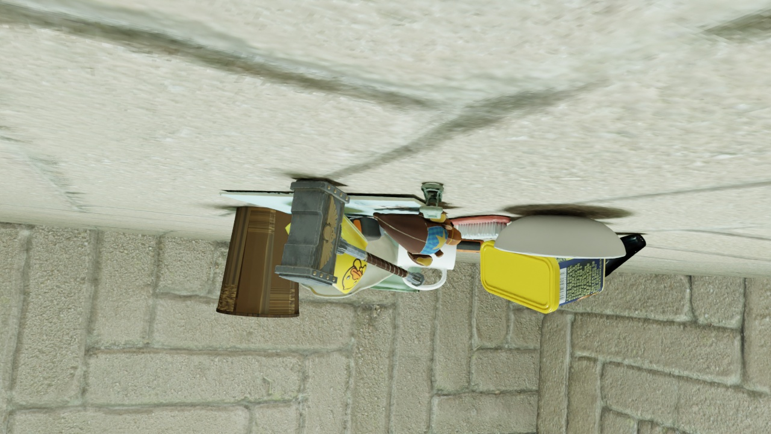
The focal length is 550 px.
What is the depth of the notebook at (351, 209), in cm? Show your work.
Opposite edges: (224, 196), (424, 202)
True span: about 26.4 cm
Apparent span = sqrt((424 - 224)^2 + (202 - 196)^2) = 200 px
Distance from the camera = focal length * true span / apparent span = 550 * 26.4 / 200 = 72.6 cm
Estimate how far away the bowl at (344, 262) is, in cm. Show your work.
Opposite edges: (290, 223), (349, 293)
True span: about 11.8 cm
Apparent span = sqrt((349 - 290)^2 + (293 - 223)^2) = 92 px
Distance from the camera = focal length * true span / apparent span = 550 * 11.8 / 92 = 70.5 cm
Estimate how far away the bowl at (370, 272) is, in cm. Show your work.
Opposite edges: (319, 297), (396, 245)
True span: about 16.1 cm
Apparent span = sqrt((396 - 319)^2 + (297 - 245)^2) = 93 px
Distance from the camera = focal length * true span / apparent span = 550 * 16.1 / 93 = 95.2 cm
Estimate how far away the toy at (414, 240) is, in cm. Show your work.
Opposite edges: (384, 231), (459, 231)
True span: about 9.3 cm
Apparent span = 459 - 384 = 75 px
Distance from the camera = focal length * true span / apparent span = 550 * 9.3 / 75 = 68.2 cm
